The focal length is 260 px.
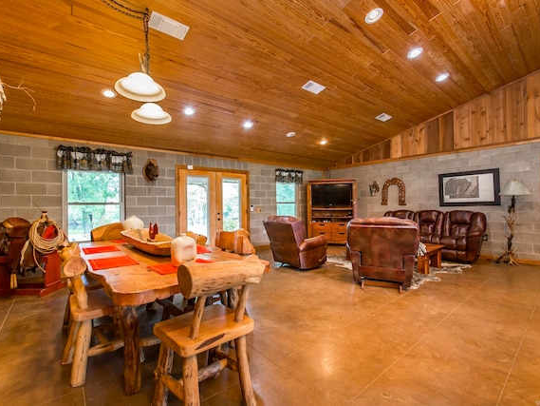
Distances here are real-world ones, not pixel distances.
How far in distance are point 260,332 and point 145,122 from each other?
2.07 m

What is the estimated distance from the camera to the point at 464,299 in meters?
3.13

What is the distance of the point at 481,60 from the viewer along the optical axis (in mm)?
4127

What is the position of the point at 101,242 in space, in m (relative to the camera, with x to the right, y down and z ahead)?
(-1.85, 0.43, 2.77)

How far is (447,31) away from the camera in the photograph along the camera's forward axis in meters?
3.35

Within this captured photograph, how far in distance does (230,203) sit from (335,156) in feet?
10.8

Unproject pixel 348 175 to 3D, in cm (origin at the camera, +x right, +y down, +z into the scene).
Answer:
(228, -80, 765)

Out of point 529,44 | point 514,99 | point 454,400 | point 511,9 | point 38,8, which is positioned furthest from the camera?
point 514,99

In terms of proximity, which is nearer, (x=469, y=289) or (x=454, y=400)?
(x=454, y=400)

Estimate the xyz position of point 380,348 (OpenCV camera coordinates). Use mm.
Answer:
(861, 1138, 2070)

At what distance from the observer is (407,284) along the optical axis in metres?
3.43

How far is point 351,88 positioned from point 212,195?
11.4ft

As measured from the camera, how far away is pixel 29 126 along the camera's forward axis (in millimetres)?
3640

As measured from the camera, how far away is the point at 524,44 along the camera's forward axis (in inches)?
155

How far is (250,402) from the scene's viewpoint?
4.55 ft

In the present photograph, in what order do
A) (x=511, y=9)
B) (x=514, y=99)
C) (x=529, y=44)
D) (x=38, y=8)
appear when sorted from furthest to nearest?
(x=514, y=99)
(x=529, y=44)
(x=511, y=9)
(x=38, y=8)

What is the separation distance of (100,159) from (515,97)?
7.60 meters

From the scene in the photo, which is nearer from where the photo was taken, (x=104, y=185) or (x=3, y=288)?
(x=3, y=288)

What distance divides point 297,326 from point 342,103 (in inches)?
146

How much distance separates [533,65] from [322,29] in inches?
170

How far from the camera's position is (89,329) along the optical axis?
165cm

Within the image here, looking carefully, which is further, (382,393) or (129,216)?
(129,216)

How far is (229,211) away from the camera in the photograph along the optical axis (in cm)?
611
